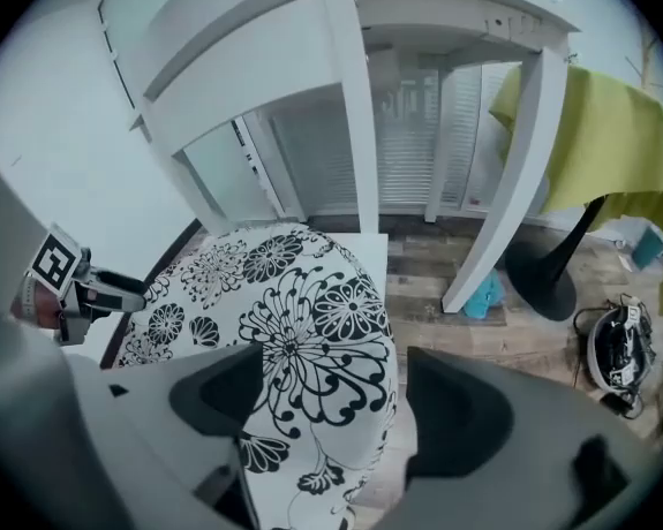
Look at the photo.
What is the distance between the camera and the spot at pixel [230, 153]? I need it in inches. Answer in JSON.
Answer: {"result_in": 34.5}
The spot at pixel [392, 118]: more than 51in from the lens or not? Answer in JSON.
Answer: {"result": false}
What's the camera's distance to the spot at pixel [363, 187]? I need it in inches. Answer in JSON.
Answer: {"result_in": 8.2}
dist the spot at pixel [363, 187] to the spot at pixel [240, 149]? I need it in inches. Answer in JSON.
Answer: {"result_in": 41.1}
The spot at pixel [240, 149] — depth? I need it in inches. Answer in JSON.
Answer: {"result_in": 33.3}
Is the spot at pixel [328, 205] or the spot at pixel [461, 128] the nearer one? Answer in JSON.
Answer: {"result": "spot at pixel [461, 128]"}
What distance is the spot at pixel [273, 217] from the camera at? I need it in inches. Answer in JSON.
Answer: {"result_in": 48.6}
